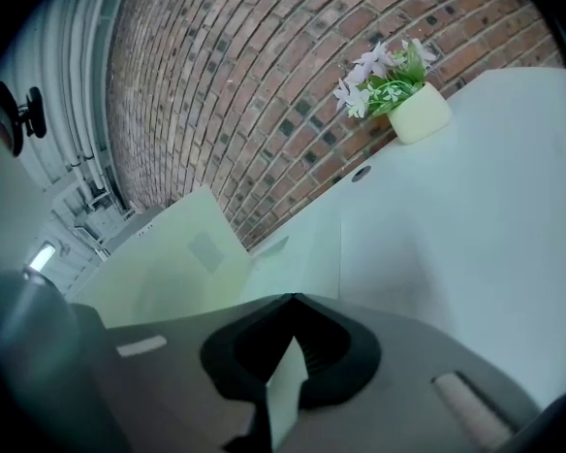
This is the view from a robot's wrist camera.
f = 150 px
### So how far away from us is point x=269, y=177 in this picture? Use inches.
20.8 inches

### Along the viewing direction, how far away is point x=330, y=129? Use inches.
13.7 inches

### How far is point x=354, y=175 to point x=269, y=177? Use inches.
11.8 inches

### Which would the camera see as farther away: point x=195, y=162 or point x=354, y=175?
point x=195, y=162

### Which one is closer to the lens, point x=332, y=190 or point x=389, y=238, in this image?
point x=389, y=238

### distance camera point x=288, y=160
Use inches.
18.0 inches

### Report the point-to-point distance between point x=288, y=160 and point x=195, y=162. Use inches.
18.4 inches

